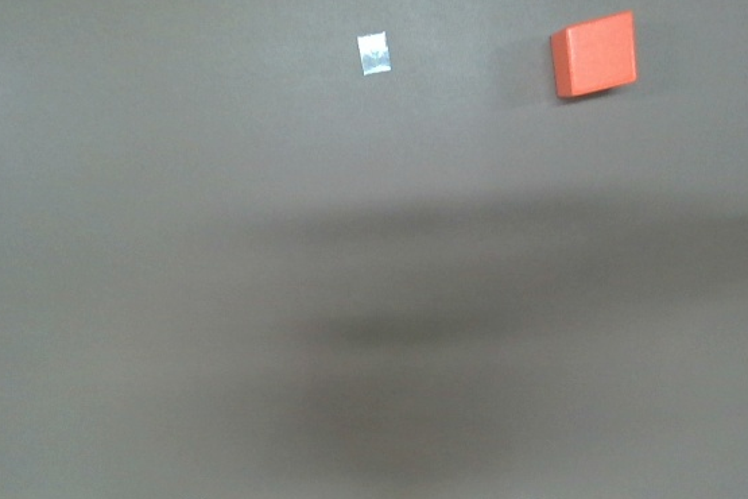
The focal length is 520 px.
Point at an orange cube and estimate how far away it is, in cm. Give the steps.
Location: (592, 50)
Edge pixels: (555, 64), (633, 46)
Span in the image = √((633 − 555)² + (64 − 46)²) = 80 px
True span ≈ 5.9 cm
Depth = focal length × true span ÷ span in the image = 520 × 5.9 ÷ 80 = 38.4 cm
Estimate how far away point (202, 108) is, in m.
0.460
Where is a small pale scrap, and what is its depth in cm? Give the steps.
Location: (374, 43)
Edge pixels: (371, 34), (377, 71)
Span in the image = √((377 − 371)² + (71 − 34)²) = 37 px
True span ≈ 3.0 cm
Depth = focal length × true span ÷ span in the image = 520 × 3.0 ÷ 37 = 42.2 cm
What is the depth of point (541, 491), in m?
0.596
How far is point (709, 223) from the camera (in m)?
0.483
